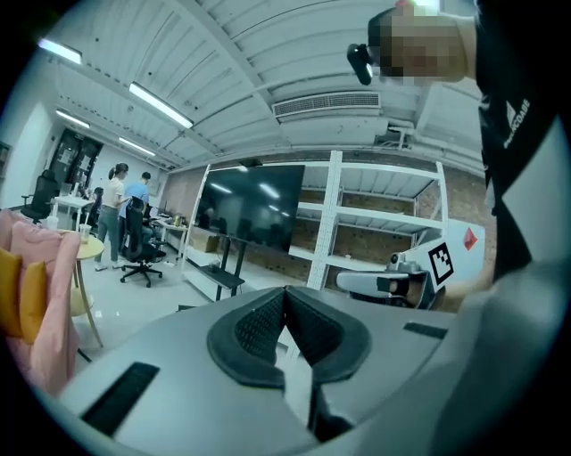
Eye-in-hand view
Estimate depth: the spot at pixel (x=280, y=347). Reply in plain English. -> From where the picture was taken, the spot at pixel (x=280, y=347) is about 1.06 m away.
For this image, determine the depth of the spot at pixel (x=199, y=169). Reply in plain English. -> The estimated depth of the spot at pixel (x=199, y=169) from the camera is 3.32 m.
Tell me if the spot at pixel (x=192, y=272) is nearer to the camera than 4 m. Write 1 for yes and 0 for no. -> 1
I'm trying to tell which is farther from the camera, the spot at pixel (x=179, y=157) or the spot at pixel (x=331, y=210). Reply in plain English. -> Depth comparison of the spot at pixel (x=179, y=157) and the spot at pixel (x=331, y=210): the farther is the spot at pixel (x=179, y=157).
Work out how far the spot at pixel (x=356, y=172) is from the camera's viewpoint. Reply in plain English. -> The camera sees the spot at pixel (x=356, y=172) at a depth of 1.12 m.
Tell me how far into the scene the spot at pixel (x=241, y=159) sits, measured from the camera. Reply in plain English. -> From where the picture was taken, the spot at pixel (x=241, y=159) is about 2.64 m away.
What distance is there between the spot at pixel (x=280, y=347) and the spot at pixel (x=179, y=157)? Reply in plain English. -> A straight line from the spot at pixel (x=280, y=347) to the spot at pixel (x=179, y=157) would be 5.48 m long.
